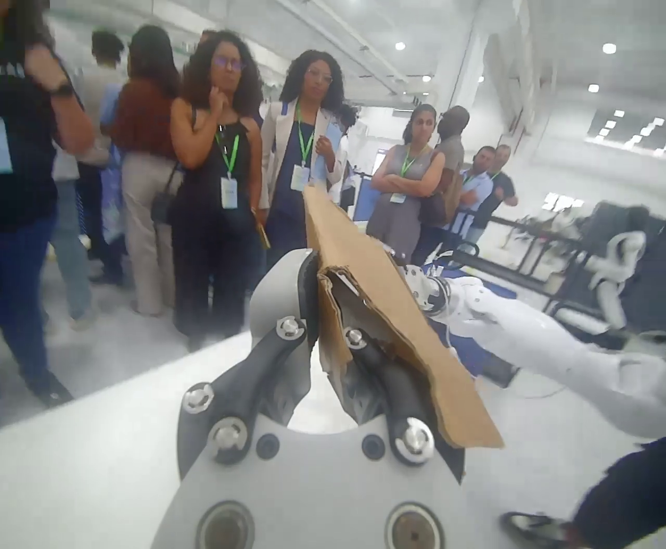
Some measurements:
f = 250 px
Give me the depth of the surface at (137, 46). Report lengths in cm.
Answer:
111.0 cm
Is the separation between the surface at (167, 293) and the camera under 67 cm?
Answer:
No
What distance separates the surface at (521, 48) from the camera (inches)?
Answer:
162.1 in
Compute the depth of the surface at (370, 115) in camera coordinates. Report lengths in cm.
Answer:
620.7 cm
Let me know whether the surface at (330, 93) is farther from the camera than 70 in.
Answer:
No
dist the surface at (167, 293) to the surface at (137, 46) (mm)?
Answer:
1348 mm
